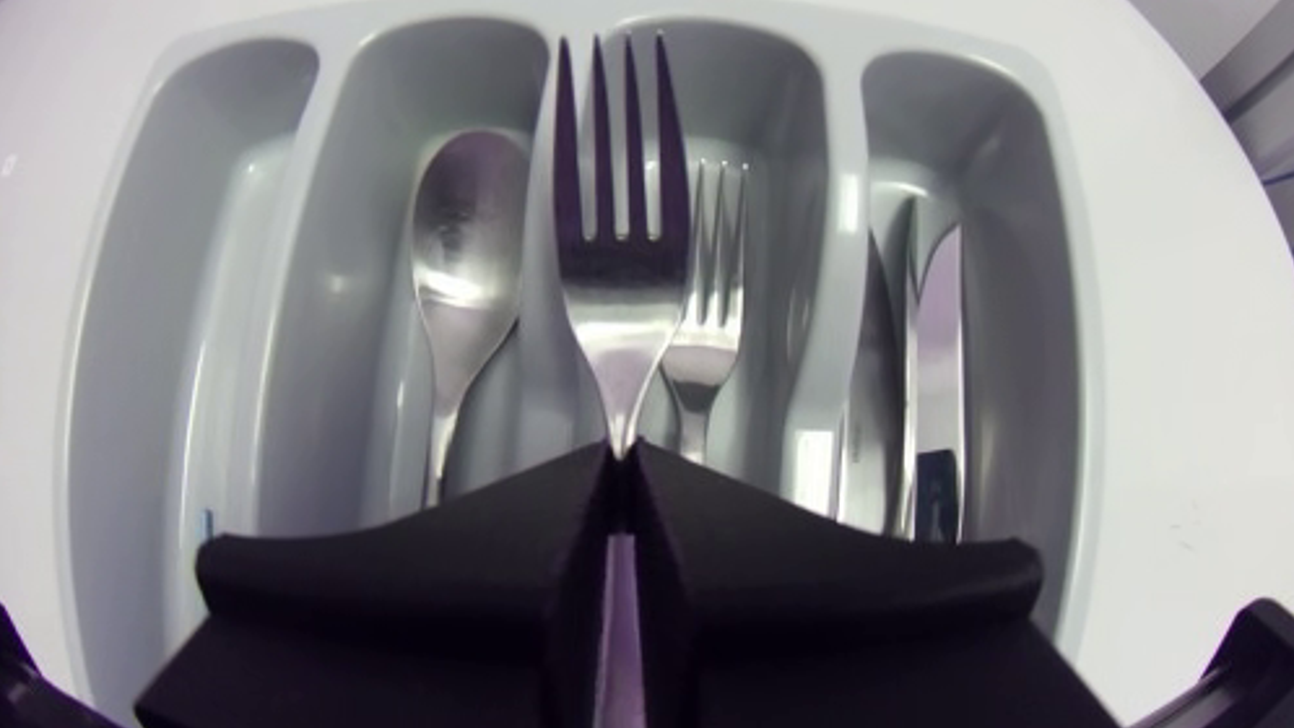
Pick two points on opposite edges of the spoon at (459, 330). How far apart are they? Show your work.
Physical size ≈ 9.0 cm
Opposite edges: (451, 441), (475, 128)
Size in the image = √((475 − 451)² + (441 − 128)²) = 314 px
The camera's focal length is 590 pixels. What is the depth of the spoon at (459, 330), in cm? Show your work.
Distance from the camera = focal length × physical size ÷ size in the image = 590 × 9.0 ÷ 314 = 16.9 cm
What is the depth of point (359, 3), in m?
0.140
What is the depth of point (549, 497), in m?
0.072
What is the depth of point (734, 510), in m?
0.064
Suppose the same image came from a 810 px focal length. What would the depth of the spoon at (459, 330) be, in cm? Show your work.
Distance from the camera = focal length × physical size ÷ size in the image = 810 × 9.0 ÷ 314 = 23.2 cm
